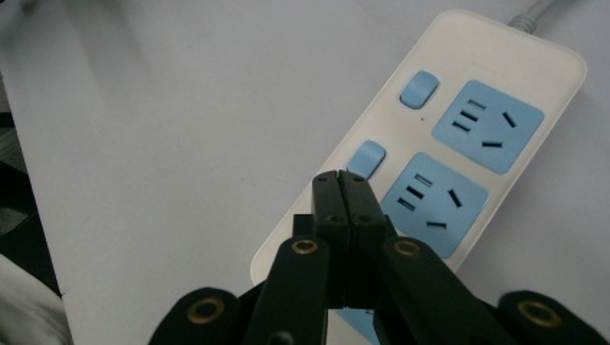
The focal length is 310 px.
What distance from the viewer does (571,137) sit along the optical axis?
151 mm

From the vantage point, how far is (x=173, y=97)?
216mm

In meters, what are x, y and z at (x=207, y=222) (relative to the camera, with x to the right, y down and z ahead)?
(-0.056, 0.029, 0.182)

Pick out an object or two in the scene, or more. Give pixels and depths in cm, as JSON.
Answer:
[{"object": "blue switches", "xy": [419, 88], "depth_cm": 14.3}, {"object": "power strip", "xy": [461, 135], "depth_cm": 13.4}]

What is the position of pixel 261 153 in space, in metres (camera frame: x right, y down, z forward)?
(-0.026, -0.011, 0.187)

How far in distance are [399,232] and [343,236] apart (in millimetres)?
63

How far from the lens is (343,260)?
0.244 feet

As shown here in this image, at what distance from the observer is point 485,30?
5.74 inches

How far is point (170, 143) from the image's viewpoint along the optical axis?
205 millimetres

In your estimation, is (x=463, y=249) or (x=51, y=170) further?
(x=51, y=170)

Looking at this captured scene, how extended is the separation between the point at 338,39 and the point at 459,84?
8.7 cm

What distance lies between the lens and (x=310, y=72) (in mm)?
196

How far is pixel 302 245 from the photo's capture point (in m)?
0.071

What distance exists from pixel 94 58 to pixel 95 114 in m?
0.053

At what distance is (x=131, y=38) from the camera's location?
0.800 feet

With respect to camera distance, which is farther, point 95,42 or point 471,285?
point 95,42

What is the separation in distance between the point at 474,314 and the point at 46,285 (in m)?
0.406

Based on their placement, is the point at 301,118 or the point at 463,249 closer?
the point at 463,249
